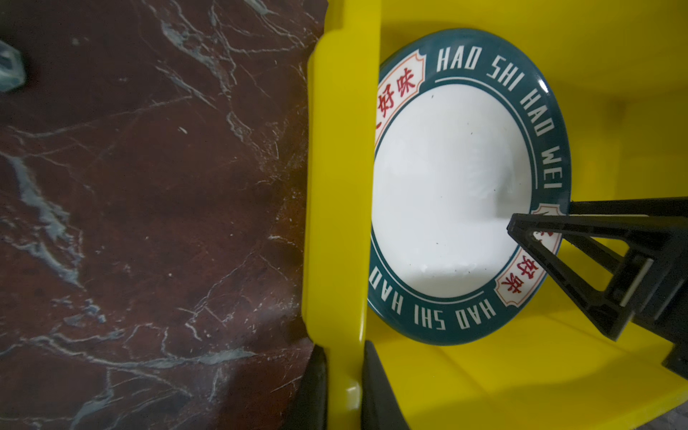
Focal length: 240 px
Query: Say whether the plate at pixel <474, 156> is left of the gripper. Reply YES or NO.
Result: NO
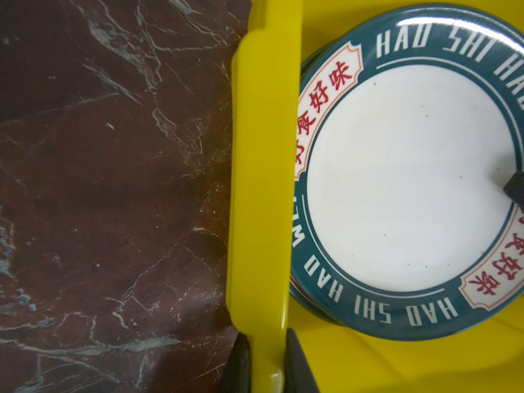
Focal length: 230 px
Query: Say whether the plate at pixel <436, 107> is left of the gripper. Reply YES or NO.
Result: NO
